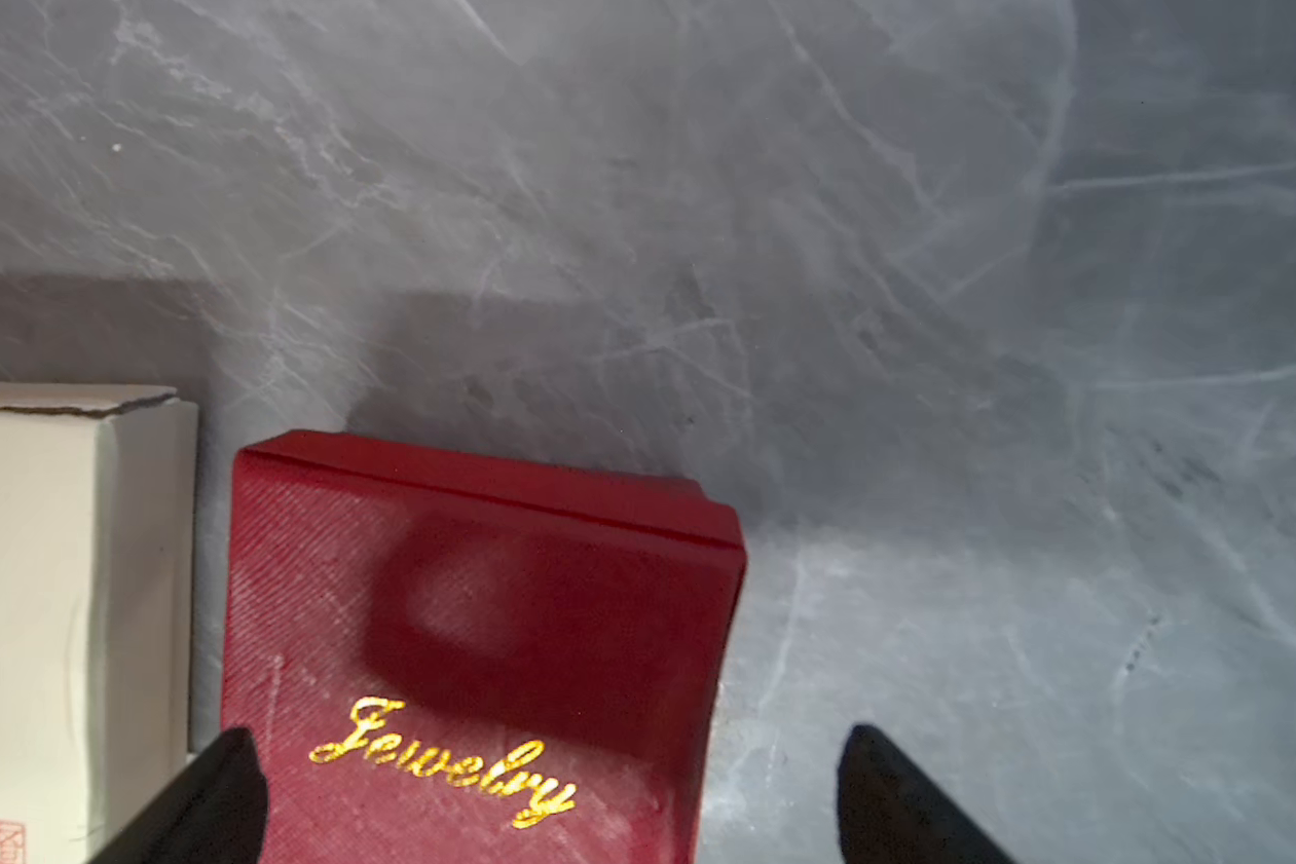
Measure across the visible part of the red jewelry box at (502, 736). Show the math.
Real size: about 8.2 cm
Opposite edges: (223, 696), (704, 765)
Size in the image = sqrt((704 - 223)^2 + (765 - 696)^2) = 486 px
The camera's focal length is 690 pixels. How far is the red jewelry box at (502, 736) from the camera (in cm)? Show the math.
Depth = focal length * real size / size in the image = 690 * 8.2 / 486 = 11.6 cm
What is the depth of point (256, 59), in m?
0.153
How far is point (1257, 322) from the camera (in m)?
0.139
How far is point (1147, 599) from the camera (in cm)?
14.5
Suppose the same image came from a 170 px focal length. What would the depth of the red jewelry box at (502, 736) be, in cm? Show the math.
Depth = focal length * real size / size in the image = 170 * 8.2 / 486 = 2.9 cm
